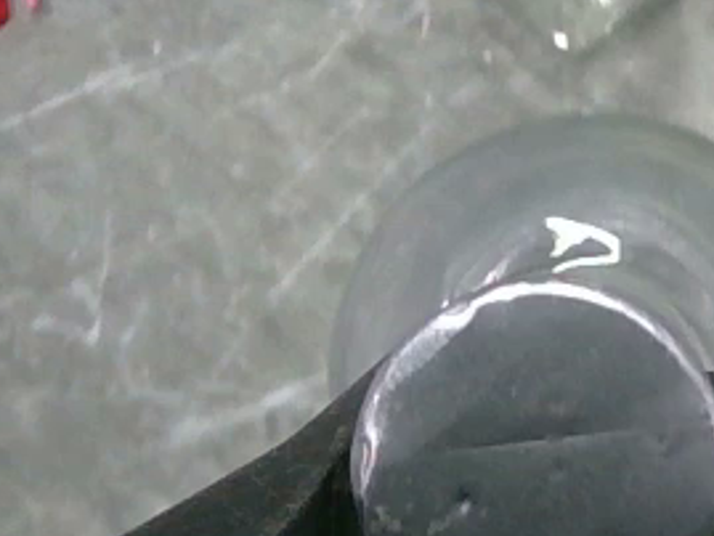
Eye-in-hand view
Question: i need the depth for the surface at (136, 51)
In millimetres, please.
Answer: Depth: 428 millimetres.

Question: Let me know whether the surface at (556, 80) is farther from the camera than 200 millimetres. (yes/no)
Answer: yes

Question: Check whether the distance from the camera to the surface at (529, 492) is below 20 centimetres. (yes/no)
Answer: yes

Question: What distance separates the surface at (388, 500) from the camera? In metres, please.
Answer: I'd estimate 0.110 metres.

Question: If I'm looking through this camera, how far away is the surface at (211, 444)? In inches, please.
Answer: Estimated at 14.4 inches.

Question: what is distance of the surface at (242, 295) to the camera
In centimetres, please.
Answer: 38.1 centimetres from the camera.

